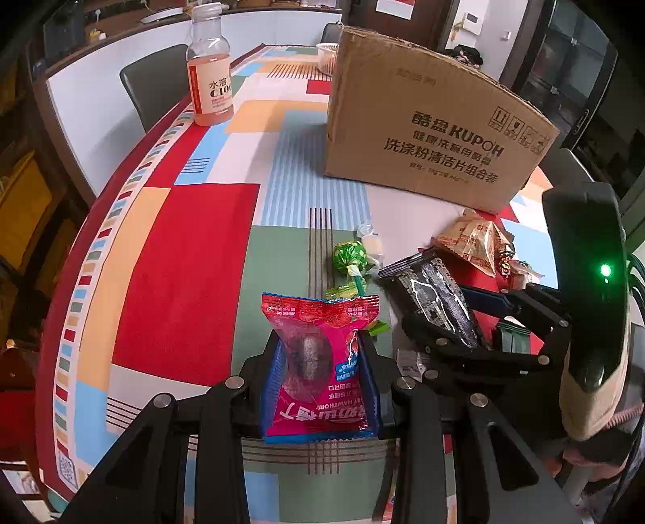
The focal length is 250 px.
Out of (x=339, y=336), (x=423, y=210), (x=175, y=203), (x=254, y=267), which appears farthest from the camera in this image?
(x=423, y=210)

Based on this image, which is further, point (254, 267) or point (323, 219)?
point (323, 219)

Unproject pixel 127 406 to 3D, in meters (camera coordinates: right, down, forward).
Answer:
(-0.136, 0.094, 0.117)

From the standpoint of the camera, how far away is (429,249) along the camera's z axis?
0.210 metres

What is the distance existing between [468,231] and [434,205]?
6.4cm

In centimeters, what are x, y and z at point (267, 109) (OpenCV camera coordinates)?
(-8.4, -26.2, 32.5)

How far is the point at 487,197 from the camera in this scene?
23.2 cm

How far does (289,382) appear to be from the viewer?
10.4cm

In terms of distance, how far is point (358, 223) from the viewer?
21.9 cm

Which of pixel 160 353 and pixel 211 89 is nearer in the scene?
pixel 160 353

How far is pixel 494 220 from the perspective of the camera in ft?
0.836

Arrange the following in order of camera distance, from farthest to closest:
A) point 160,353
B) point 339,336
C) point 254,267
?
point 254,267, point 160,353, point 339,336

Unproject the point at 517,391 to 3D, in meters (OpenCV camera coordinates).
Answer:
(0.084, 0.050, 0.071)

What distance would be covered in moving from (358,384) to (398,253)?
13.6 cm

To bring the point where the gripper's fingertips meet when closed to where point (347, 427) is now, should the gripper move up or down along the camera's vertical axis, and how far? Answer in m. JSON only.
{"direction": "down", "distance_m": 0.037}

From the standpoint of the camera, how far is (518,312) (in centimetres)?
13.4

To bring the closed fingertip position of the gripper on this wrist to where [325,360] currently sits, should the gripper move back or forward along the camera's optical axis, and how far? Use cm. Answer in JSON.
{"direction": "back", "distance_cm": 2.9}

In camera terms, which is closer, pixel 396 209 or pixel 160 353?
pixel 160 353

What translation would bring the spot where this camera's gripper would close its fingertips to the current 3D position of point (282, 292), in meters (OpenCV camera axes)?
(-0.026, -0.022, 0.047)

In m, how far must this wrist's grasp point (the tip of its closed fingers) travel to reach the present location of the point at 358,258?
0.070

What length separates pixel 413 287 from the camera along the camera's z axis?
0.573ft

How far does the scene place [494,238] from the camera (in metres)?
0.199

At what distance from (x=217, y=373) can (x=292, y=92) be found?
46.4 cm

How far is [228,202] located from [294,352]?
0.548 ft

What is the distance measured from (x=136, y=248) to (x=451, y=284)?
27.0 centimetres

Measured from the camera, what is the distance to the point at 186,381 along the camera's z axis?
0.448 ft

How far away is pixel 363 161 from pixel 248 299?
0.537ft
